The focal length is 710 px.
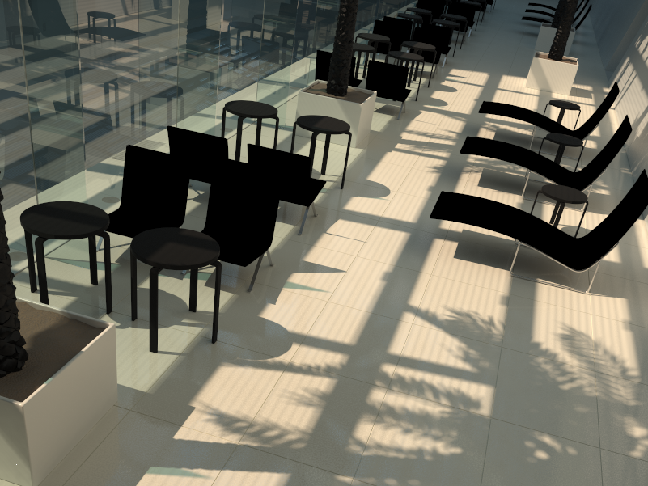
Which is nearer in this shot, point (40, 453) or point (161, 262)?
point (40, 453)

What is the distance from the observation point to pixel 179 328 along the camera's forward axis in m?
5.88

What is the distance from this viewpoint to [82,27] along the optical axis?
6.71 metres

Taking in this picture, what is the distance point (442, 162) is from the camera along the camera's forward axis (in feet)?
36.6

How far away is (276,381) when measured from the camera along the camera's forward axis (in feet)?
17.6

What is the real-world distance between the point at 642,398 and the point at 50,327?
15.5 ft

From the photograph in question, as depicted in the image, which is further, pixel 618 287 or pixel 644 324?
pixel 618 287

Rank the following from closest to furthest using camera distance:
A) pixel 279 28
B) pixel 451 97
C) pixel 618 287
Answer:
pixel 618 287 < pixel 279 28 < pixel 451 97

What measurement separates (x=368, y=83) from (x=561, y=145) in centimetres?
367

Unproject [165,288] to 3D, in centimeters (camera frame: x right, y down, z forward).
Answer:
(-146, 41, 647)

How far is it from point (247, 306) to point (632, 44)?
1570cm

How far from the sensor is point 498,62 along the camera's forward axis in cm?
1989

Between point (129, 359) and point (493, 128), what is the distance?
9788 millimetres

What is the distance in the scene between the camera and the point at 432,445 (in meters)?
4.92

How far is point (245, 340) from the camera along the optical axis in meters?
5.86

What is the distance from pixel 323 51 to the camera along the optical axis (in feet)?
42.8

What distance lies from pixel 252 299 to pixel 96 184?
2201 mm

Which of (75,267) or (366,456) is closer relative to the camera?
(366,456)

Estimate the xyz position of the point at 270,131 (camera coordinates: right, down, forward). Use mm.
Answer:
(-836, -1689, 11440)

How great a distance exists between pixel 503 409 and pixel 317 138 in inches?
265

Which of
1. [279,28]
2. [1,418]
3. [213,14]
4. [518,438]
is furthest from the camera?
[279,28]

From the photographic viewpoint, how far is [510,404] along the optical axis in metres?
5.53

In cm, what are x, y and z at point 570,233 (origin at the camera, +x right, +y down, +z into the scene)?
(311, -10, 920)
